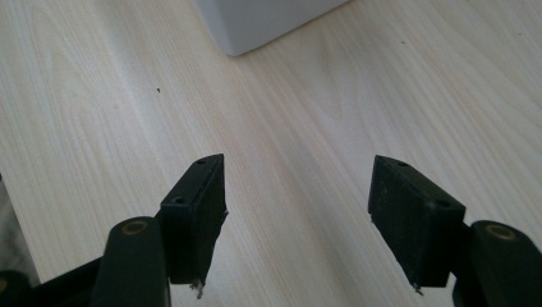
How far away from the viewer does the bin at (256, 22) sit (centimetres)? The bin at (256, 22) sits about 17.2 centimetres away.
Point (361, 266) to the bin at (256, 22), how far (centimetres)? It's about 17.5 centimetres.
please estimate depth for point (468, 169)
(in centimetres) The depth is 19.7 centimetres.
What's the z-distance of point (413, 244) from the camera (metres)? Its depth is about 0.076 metres.
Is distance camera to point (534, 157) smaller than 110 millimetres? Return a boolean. False
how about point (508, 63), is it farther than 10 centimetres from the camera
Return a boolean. True
